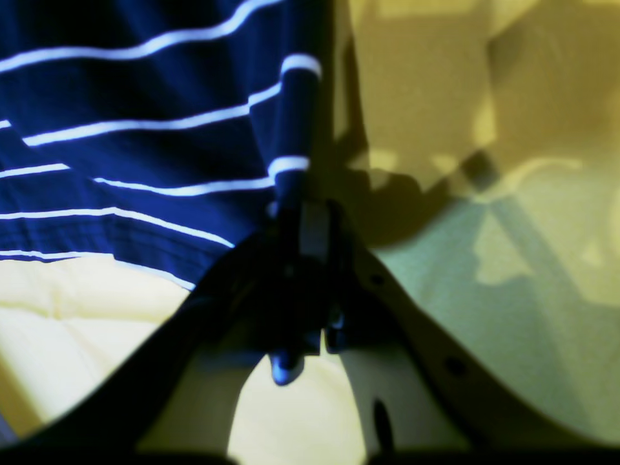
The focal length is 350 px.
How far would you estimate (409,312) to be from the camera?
2.95 inches

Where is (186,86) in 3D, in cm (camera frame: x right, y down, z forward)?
(-4.6, -5.4, 12.9)

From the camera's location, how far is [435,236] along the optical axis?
13.1 centimetres

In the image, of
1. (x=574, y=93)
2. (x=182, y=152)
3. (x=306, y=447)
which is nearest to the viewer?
(x=574, y=93)

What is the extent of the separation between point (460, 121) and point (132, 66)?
12.1 cm

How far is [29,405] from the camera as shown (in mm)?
369

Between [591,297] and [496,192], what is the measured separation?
0.048m

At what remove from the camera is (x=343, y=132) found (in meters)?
0.127

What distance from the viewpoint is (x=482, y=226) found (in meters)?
0.123

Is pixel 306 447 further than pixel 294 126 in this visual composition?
Yes

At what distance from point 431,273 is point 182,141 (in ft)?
0.362

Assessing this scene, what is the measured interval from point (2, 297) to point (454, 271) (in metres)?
0.349

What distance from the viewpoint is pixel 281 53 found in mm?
111

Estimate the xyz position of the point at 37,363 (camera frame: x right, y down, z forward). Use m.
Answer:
(-0.249, 0.120, 0.310)

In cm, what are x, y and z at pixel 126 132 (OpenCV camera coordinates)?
(-7.5, -4.1, 14.2)

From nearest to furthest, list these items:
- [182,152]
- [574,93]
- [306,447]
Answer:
[574,93] → [182,152] → [306,447]

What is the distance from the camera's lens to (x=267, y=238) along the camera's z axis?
9.8 cm

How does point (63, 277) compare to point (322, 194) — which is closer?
point (322, 194)

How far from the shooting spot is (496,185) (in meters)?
0.115

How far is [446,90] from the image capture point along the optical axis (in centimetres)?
10.9

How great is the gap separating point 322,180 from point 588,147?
8.3 cm

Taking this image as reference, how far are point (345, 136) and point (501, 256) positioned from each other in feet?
0.227

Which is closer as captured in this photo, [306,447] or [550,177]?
[550,177]
